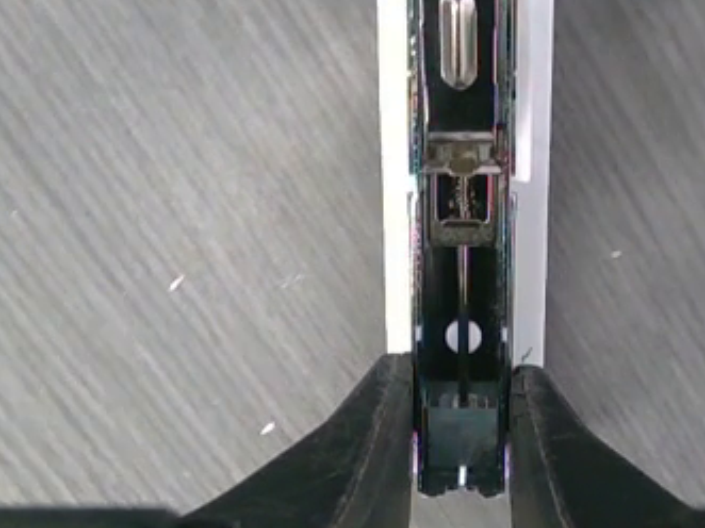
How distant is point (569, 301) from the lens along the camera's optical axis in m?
0.159

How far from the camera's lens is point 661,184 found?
5.93 inches

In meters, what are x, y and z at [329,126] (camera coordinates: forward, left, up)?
(0.157, 0.004, 0.025)

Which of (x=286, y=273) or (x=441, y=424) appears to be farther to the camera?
(x=286, y=273)

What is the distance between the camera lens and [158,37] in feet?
0.516

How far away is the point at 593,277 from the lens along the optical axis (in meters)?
0.157

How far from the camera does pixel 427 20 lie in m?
0.121

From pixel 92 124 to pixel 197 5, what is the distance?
0.030m

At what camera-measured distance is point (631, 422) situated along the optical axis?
0.534 ft

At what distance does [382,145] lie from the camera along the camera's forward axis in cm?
14.9

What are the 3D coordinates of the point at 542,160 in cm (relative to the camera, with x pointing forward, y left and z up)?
(14.1, -3.3, 1.8)

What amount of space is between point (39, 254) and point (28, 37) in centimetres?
4.1

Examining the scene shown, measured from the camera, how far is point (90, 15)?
0.519 feet

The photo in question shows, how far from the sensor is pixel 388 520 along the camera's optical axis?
7.8cm

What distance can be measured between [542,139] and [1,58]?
10.0 cm

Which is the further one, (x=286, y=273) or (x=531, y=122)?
(x=286, y=273)

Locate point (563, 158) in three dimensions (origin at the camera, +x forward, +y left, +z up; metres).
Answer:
(0.152, -0.039, 0.020)

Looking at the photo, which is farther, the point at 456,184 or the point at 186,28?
the point at 186,28

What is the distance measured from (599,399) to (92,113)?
0.365ft

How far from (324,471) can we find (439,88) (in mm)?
61

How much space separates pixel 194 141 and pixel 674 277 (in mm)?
94
